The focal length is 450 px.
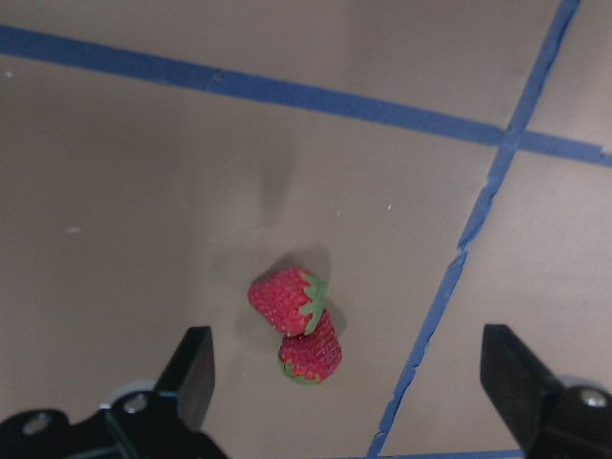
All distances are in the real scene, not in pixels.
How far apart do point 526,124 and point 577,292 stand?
0.407 feet

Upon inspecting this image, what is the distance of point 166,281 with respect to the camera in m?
0.211

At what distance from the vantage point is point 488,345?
0.454 feet

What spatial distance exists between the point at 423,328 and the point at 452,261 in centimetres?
4.6

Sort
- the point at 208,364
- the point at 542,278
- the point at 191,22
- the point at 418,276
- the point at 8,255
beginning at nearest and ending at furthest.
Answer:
the point at 208,364
the point at 191,22
the point at 8,255
the point at 418,276
the point at 542,278

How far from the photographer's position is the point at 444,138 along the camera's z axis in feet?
0.674

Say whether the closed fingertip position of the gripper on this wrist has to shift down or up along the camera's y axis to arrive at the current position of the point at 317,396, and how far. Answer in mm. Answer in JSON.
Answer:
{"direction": "down", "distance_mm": 63}

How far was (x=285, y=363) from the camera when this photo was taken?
224 millimetres

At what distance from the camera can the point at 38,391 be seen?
0.740 feet

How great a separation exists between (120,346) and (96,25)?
148 mm

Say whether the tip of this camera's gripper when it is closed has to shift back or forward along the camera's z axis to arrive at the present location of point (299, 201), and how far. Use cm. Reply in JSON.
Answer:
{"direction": "forward", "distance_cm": 4.6}

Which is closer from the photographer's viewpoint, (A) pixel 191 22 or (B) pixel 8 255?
(A) pixel 191 22

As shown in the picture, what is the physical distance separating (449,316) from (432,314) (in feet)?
0.041

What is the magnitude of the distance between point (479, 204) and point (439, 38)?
8.5cm

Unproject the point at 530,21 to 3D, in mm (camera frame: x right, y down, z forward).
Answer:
(92, -88, 189)

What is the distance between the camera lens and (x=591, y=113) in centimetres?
21.6

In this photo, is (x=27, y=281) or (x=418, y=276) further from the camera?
(x=418, y=276)

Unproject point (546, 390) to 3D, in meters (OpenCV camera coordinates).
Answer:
(0.056, 0.039, 0.106)

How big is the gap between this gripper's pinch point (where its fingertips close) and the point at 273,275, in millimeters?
65

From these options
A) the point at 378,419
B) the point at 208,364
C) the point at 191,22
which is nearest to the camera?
the point at 208,364

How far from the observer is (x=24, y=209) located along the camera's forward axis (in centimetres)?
18.2

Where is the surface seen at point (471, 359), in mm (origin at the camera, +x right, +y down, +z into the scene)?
(100, 83, 282)

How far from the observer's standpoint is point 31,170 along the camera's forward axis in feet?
0.575

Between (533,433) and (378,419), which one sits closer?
(533,433)

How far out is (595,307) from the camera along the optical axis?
284mm

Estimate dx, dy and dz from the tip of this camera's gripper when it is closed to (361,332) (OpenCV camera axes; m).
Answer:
(0.016, 0.020, 0.093)

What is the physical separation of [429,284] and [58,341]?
0.190m
